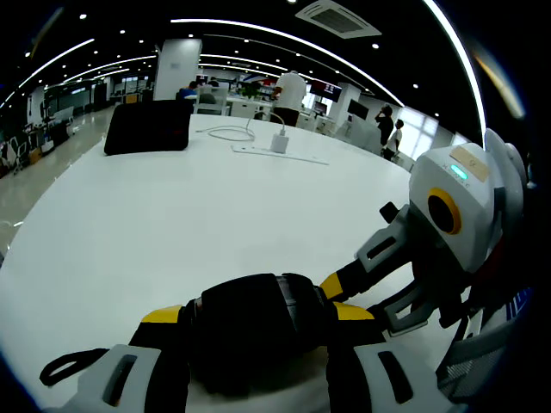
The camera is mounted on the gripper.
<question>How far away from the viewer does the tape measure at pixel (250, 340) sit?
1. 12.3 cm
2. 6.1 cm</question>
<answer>2. 6.1 cm</answer>
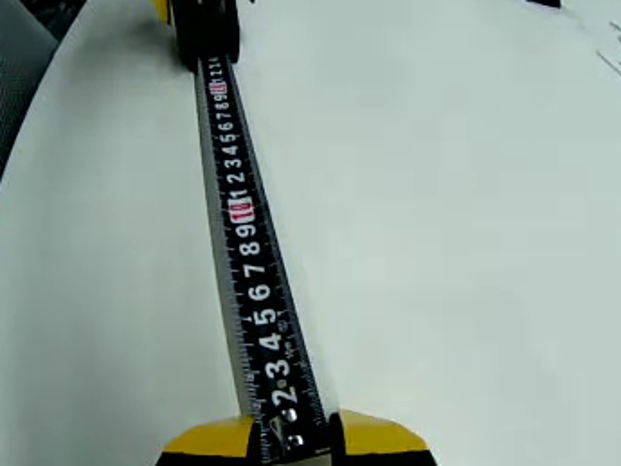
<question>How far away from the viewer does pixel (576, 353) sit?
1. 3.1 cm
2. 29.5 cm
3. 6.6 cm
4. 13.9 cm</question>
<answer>4. 13.9 cm</answer>
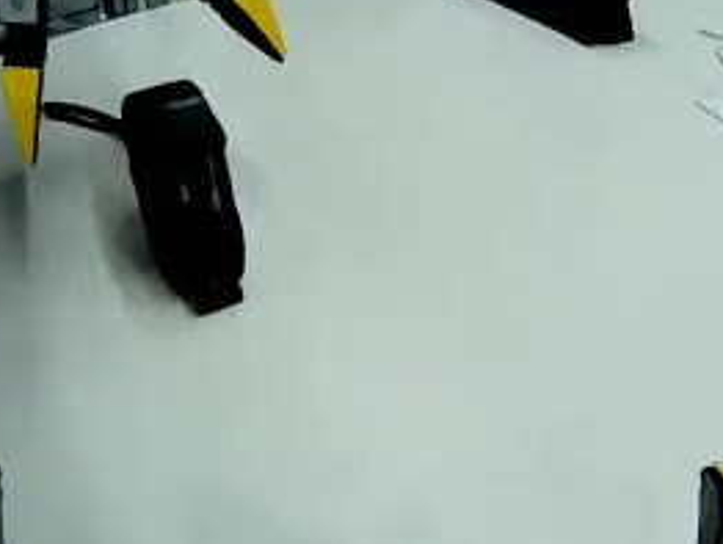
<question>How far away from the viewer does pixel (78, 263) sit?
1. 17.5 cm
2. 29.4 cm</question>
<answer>2. 29.4 cm</answer>
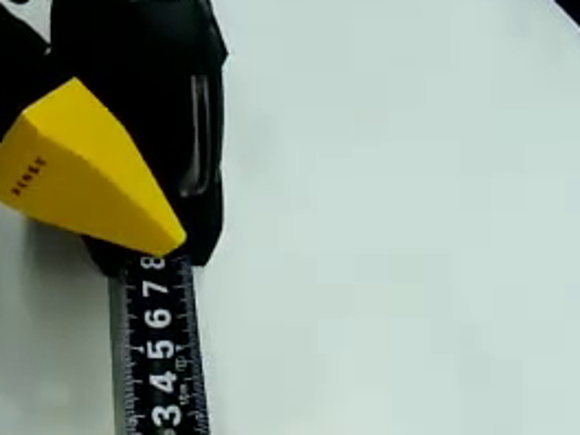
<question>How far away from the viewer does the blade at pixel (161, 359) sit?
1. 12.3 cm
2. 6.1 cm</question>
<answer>1. 12.3 cm</answer>
